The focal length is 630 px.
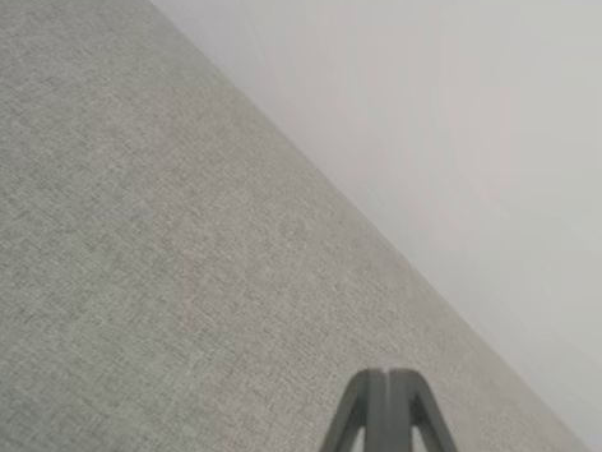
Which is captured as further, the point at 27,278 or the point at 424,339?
the point at 424,339

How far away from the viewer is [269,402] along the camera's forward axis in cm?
24.8

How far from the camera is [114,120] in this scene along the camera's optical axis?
0.309m

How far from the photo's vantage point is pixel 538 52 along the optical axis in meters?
0.542

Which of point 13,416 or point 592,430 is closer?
point 13,416

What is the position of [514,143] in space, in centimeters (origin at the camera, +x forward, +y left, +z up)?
(58.2, -20.4, 8.0)

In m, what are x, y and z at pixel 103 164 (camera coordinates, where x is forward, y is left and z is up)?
(0.281, 0.081, 0.026)

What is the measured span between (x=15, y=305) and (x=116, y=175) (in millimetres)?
87

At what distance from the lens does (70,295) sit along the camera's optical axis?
224 mm

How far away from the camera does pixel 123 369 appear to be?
217 mm

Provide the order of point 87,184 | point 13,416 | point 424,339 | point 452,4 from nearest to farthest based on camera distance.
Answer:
point 13,416, point 87,184, point 424,339, point 452,4

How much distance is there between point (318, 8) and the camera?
575mm

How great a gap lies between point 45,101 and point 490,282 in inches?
19.41

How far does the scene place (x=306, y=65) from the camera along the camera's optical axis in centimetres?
59.9

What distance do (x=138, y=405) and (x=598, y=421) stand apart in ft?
2.185

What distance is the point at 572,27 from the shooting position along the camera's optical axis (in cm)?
52.4

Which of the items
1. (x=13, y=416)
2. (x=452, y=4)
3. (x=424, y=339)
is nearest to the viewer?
(x=13, y=416)

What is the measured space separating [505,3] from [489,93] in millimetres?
78

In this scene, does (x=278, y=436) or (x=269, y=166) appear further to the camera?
(x=269, y=166)

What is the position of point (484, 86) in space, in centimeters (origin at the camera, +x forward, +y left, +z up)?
(56.8, -16.9, 13.0)

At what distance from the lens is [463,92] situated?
0.575 m

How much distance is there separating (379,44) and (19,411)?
47.2 cm

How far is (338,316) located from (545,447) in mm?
194
